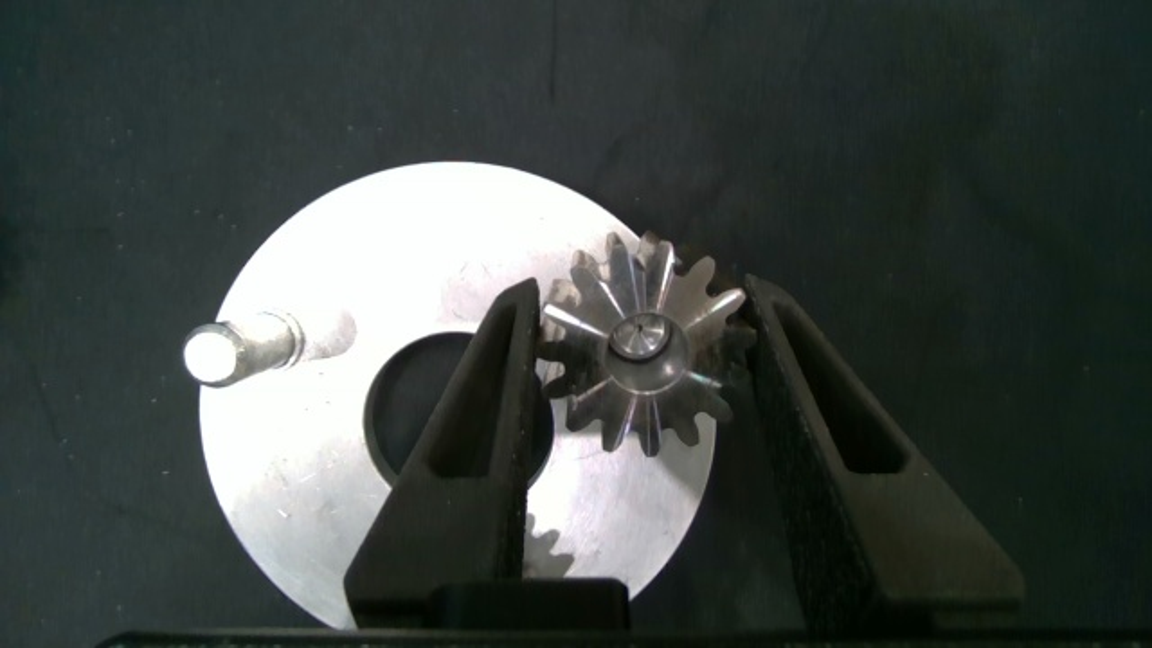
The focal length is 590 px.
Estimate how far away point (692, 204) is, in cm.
15.8
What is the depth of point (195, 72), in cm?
15.2
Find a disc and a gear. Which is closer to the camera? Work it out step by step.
Disc: pixel (386, 269), depth ≈ 15.1 cm
Gear: pixel (634, 317), depth ≈ 10.9 cm
Comparison: 10.9 < 15.1
Answer: gear
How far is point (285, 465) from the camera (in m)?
0.16
